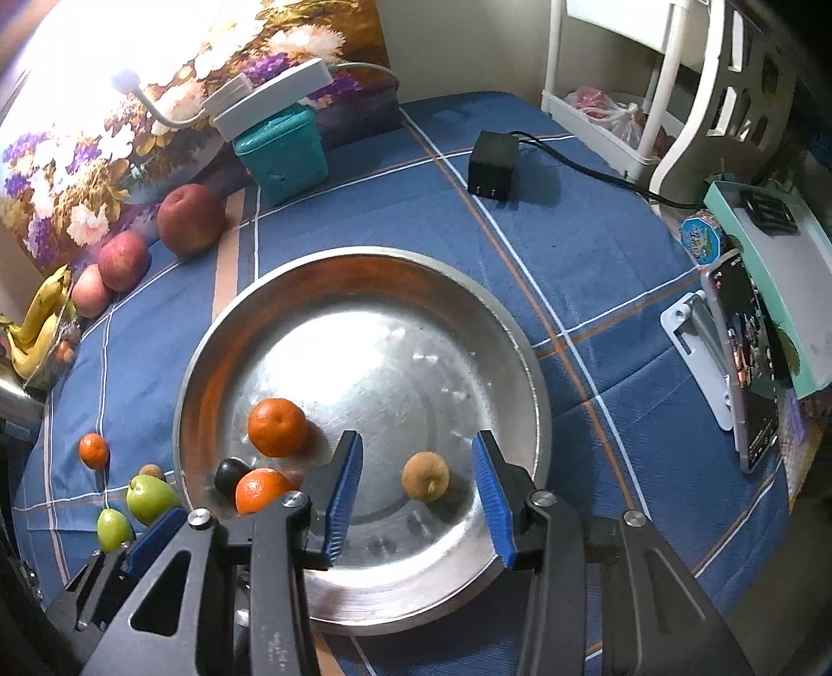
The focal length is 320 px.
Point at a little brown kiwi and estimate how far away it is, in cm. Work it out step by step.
Pixel: (426, 476)
Edge pixels: (402, 470), (450, 482)
Size in pixels = √((450 - 402)² + (482 - 470)²) = 49 px
Physical size ≈ 2.5 cm
Depth = focal length · physical size / size in pixels = 320 · 2.5 / 49 = 16.3 cm
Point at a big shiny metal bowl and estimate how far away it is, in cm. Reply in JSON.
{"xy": [525, 359], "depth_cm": 16.3}
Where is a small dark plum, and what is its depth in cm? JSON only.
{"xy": [231, 476], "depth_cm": 16.7}
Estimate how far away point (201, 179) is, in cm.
27.7
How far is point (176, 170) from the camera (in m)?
0.250
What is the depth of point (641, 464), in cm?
16.1
